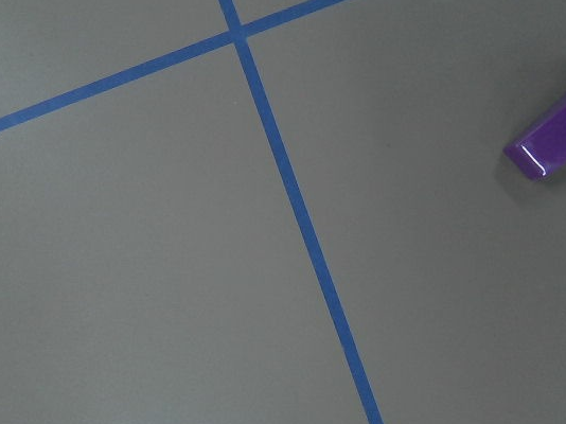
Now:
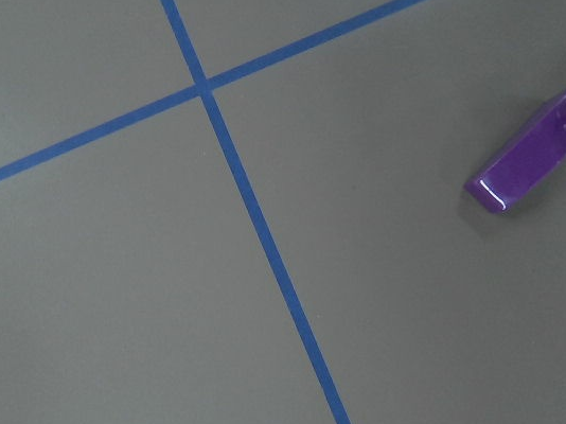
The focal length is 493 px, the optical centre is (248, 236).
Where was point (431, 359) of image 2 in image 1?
[456, 325]
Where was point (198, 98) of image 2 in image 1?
[232, 45]
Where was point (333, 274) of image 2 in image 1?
[361, 233]
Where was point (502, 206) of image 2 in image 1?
[543, 172]
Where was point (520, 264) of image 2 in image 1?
[555, 233]
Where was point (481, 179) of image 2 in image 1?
[523, 144]
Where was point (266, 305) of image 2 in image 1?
[291, 262]
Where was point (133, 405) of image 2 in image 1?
[151, 354]
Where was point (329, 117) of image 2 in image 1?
[366, 71]
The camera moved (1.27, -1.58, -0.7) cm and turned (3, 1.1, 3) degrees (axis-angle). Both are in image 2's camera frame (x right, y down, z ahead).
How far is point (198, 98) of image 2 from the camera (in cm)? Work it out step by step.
Same point in image 1: (232, 45)
Lens distortion: small
With the camera's turn undone = (232, 45) rotated by (-3, -1.1, -3) degrees = (214, 75)
Parallax in y = 75 - 98 = -23 px
Pixels from centre = 75 - 236 = -161 px
Depth = (focal length * move down - pixels from centre * move ahead) / parallax = (493 * (-1.58) - (-161) * (-0.7)) / (-23) = (-778.94 - 112.7) / (-23) = -891.64 / (-23) = 38.8 cm
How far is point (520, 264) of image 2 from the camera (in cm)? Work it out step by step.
Same point in image 1: (555, 233)
Lens distortion: small
With the camera's turn undone = (555, 233) rotated by (-3, -1.1, -3) degrees = (542, 243)
Parallax in x = 542 - 520 = 22 px
Pixels from centre = 542 - 248 = 294 px
Depth = (focal length * move right - pixels from centre * move ahead) / parallax = (493 * 1.27 - 294 * (-0.7)) / 22 = (626.11 - (-205.8)) / 22 = 831.91 / 22 = 37.8 cm
